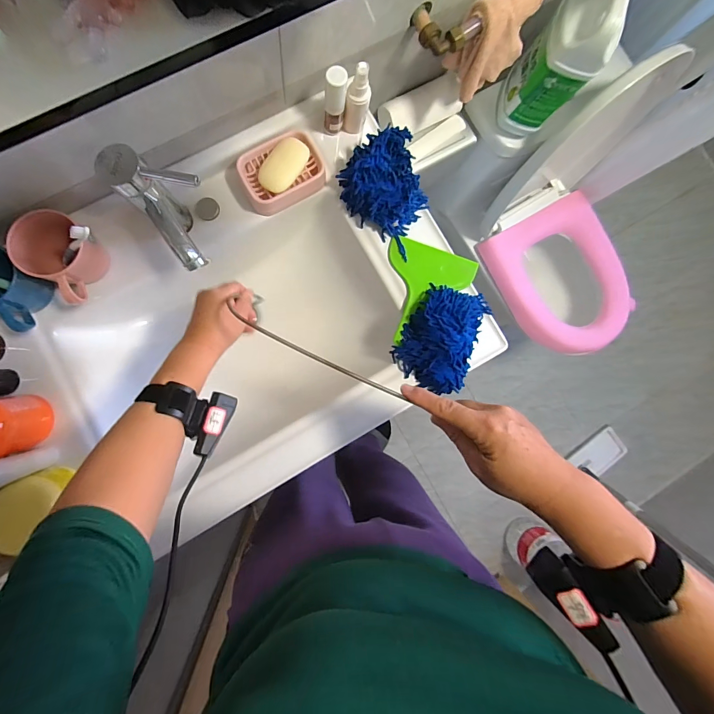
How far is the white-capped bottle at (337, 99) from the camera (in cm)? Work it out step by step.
Edges: (337, 64), (334, 134)
Physical size ≈ 10.0 cm
Size in pixels = sqrt((337 - 334)^2 + (134 - 64)^2) = 70 px
Focal length ≈ 360 px
Depth = focal length * physical size / size in pixels = 360 * 10.0 / 70 = 51.4 cm
